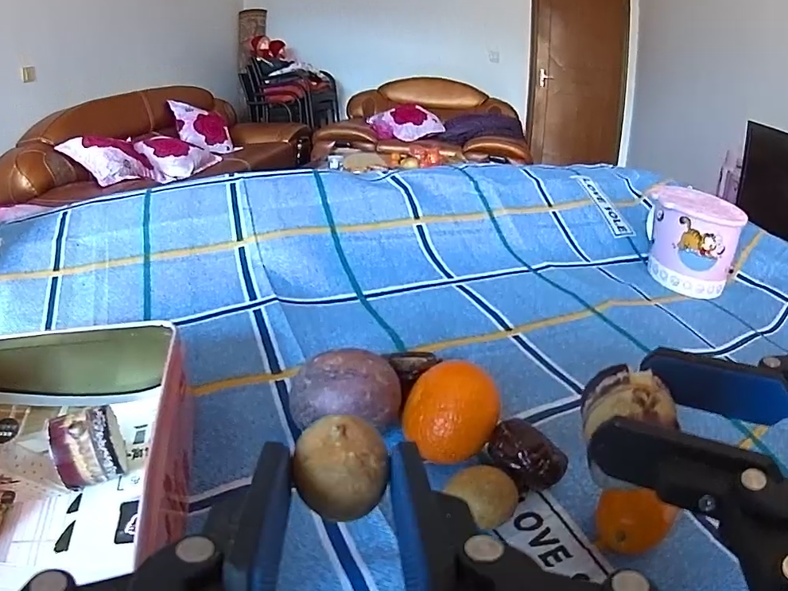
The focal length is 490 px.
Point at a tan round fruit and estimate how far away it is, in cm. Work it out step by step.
Location: (342, 456)
Endpoints: (340, 415), (340, 521)
Apparent size = 521 - 415 = 106 px
True size ≈ 2.6 cm
Depth = focal length × true size / apparent size = 490 × 2.6 / 106 = 12.0 cm
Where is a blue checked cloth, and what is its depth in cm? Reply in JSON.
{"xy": [492, 266], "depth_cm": 39.4}
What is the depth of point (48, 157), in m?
1.891
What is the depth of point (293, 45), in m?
3.784
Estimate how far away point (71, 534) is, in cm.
16.9
